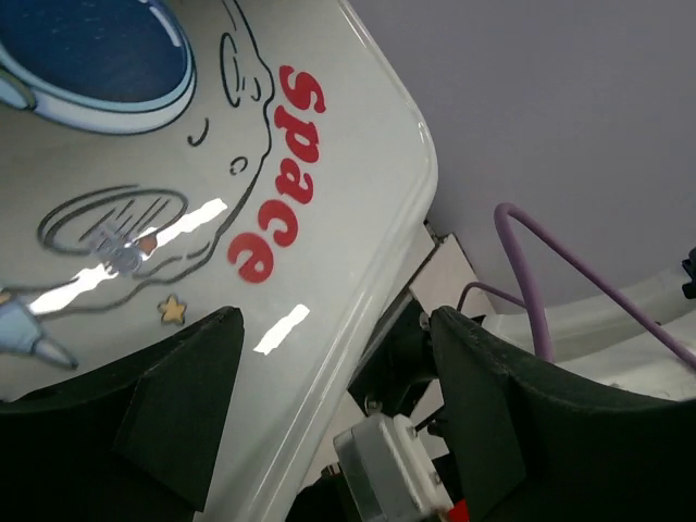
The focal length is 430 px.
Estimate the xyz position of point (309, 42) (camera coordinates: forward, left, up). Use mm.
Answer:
(232, 23, 123)

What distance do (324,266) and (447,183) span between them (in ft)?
1.89

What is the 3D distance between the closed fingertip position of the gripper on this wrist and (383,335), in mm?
436

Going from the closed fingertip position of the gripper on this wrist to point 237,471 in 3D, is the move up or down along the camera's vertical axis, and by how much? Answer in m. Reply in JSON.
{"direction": "down", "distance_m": 0.056}

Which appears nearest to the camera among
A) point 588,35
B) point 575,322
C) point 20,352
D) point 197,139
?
point 20,352

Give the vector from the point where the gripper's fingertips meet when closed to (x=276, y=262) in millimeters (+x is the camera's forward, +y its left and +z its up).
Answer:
(34, 26, 18)

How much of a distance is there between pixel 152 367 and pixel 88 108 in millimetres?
100

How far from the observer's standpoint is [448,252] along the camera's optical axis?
75.5 cm

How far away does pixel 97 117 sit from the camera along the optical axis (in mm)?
142

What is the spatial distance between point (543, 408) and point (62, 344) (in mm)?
127

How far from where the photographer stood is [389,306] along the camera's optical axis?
0.61m

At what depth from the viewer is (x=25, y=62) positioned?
5.07 inches

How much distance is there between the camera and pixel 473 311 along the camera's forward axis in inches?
29.81

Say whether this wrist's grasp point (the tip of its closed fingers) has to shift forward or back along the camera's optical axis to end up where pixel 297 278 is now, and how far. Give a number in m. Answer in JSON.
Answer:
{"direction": "forward", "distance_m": 0.039}

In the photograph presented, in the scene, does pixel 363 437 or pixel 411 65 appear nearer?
pixel 363 437

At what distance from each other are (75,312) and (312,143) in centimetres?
13.4

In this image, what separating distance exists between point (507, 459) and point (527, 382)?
16 millimetres

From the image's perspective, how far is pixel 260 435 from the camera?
15.9 cm

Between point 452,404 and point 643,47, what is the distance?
1.918 feet

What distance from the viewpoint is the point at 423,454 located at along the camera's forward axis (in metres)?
0.17

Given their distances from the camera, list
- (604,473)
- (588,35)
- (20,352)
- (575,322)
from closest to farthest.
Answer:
1. (604,473)
2. (20,352)
3. (575,322)
4. (588,35)

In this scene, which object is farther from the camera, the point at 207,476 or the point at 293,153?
the point at 293,153

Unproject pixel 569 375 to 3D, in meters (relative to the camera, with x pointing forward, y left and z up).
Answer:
(0.086, -0.044, -0.022)

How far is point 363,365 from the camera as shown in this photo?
21.08 inches

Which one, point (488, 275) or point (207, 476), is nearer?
point (207, 476)

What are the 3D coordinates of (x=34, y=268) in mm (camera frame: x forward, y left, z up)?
(122, 92, 0)

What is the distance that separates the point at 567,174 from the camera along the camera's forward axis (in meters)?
0.62
